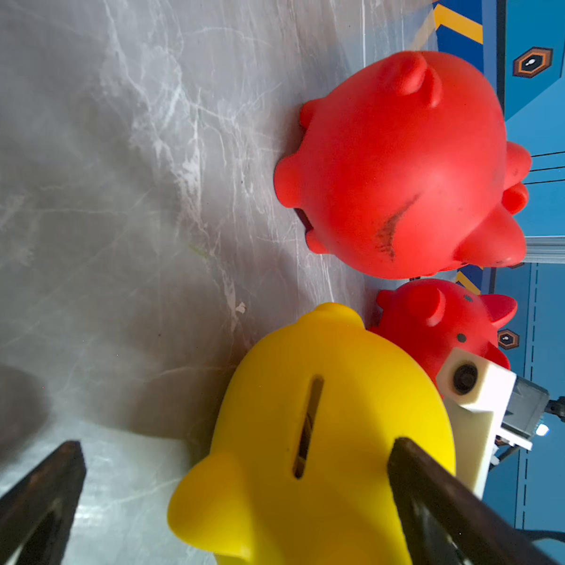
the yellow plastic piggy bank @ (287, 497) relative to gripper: 0.016 m right; 0.019 m down; 0.000 m forward
